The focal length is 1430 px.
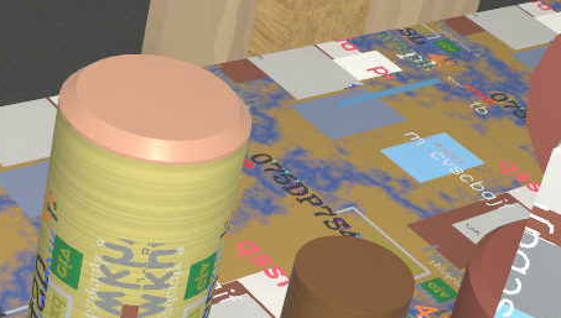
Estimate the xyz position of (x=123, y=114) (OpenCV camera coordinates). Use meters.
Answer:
(-0.042, -0.012, 0.382)

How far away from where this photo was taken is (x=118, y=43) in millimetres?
2131

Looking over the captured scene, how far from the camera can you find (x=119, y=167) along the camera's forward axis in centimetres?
37.6

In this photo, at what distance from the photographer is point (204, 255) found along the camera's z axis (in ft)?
1.318

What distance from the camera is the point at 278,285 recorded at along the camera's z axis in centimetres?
55.7

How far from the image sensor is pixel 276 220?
594 mm

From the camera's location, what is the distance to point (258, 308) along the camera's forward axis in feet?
1.780

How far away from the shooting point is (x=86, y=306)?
0.402 meters

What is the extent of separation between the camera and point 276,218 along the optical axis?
595 mm

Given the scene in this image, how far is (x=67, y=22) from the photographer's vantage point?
2.154 metres
